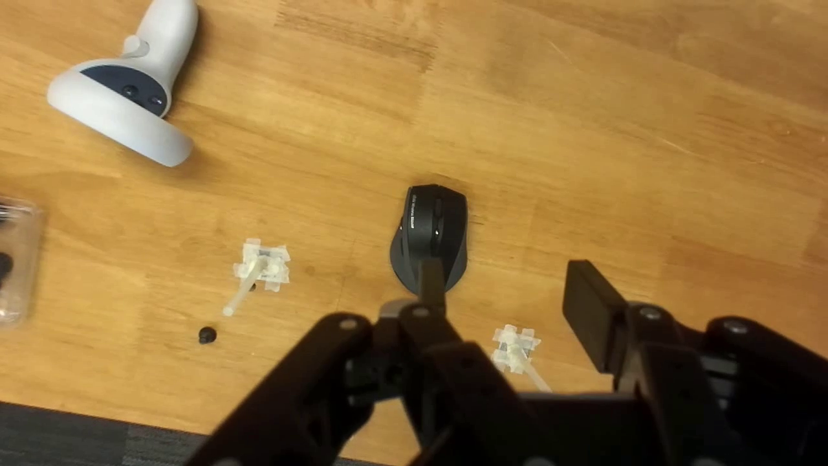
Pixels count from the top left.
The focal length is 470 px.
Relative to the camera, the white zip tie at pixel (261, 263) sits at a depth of 43 cm.
